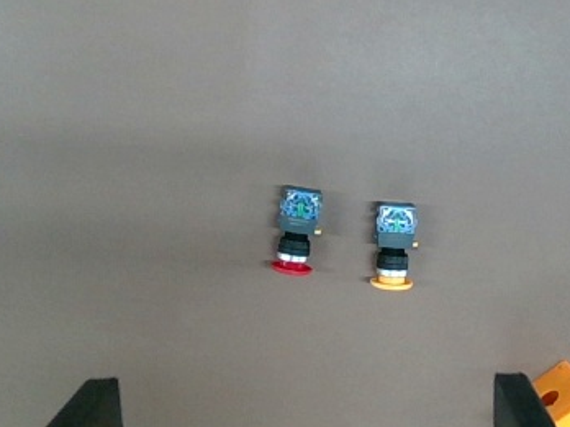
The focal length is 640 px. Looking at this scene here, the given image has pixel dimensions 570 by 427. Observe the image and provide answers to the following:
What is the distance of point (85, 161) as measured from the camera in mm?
600

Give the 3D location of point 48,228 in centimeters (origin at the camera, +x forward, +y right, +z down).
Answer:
(61.4, -21.7, 1.2)

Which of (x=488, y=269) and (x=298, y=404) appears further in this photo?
(x=298, y=404)

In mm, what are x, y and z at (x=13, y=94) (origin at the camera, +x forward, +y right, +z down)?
(593, -245, -110)

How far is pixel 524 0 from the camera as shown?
1.777ft

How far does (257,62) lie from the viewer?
1.873ft

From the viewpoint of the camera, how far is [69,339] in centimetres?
63.2

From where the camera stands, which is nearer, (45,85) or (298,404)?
(45,85)

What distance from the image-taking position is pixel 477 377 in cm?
61.0

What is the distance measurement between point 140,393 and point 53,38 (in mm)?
341

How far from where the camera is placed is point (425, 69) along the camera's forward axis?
0.560 metres

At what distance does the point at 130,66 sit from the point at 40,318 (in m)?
0.252

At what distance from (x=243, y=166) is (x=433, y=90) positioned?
18.8cm

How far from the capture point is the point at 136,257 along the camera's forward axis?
0.612 metres

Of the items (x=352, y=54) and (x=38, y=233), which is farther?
(x=38, y=233)

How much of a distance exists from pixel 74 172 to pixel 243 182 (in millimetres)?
155

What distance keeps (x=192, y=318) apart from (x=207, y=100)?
0.673 feet

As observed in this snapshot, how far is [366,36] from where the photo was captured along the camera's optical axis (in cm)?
55.9

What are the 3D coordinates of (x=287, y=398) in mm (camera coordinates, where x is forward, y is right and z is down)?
(628, 4, 176)

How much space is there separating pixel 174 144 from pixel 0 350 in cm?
25.8

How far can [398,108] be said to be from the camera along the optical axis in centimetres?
56.9
